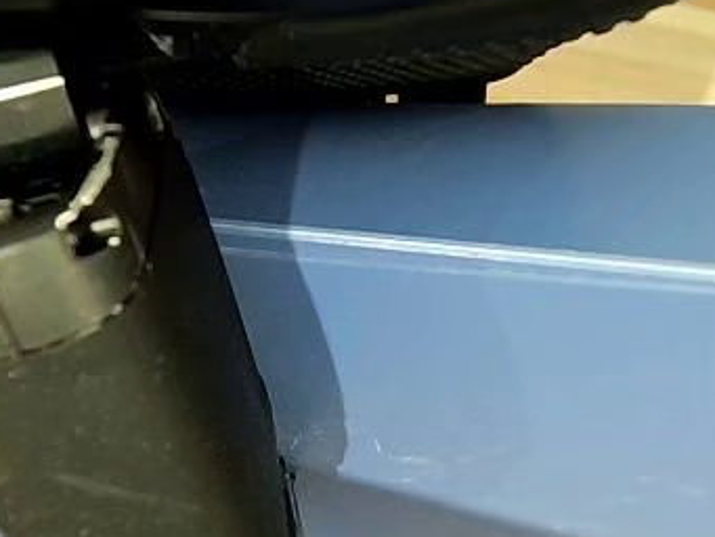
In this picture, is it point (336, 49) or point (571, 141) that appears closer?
point (336, 49)

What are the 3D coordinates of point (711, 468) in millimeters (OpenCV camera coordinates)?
(55, 31, 108)

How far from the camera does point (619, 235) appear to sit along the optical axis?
86mm

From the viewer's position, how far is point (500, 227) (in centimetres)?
8.5

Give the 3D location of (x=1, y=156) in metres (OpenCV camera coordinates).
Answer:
(-0.034, -0.011, 0.056)

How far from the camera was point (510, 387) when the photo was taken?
9.5cm

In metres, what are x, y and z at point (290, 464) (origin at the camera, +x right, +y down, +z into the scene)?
(-0.012, 0.033, 0.107)

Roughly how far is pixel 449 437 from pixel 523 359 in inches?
0.75

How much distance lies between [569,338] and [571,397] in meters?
0.012

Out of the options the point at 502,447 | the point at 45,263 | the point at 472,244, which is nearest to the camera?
the point at 45,263

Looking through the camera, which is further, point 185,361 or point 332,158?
point 332,158

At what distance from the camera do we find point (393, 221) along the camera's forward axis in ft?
0.279

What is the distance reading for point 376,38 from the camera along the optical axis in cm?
6.1

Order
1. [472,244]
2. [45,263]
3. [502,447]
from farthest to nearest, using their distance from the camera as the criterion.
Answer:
[502,447] → [472,244] → [45,263]

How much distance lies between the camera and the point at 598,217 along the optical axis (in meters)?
0.088

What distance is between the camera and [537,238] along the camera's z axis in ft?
0.278

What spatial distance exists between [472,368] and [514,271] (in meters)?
0.017

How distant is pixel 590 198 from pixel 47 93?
0.229ft

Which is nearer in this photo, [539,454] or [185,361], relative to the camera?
[185,361]

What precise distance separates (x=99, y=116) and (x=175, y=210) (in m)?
0.011

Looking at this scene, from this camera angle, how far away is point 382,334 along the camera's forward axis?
3.53 inches

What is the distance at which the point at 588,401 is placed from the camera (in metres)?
0.097

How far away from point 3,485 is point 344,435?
5.5 centimetres
